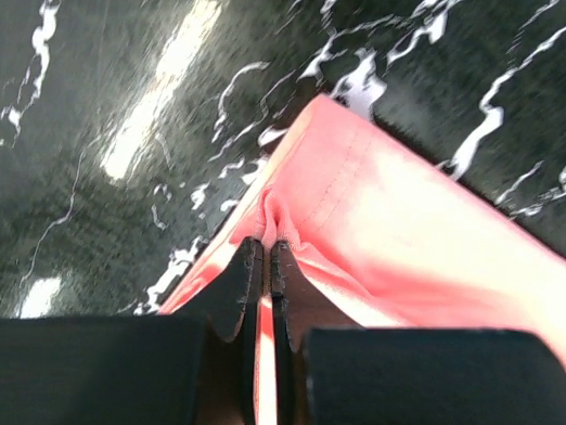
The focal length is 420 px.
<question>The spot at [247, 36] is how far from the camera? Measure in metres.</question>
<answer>About 0.167m.</answer>
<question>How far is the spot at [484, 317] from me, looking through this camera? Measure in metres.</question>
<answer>About 0.220m.</answer>
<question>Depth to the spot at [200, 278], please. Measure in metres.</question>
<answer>About 0.209m.</answer>
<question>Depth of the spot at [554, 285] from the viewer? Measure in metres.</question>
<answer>About 0.214m.</answer>
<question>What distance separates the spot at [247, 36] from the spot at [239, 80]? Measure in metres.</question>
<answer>About 0.018m.</answer>
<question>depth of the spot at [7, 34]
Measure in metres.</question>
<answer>About 0.167m.</answer>
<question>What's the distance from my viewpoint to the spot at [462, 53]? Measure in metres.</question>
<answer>About 0.169m.</answer>
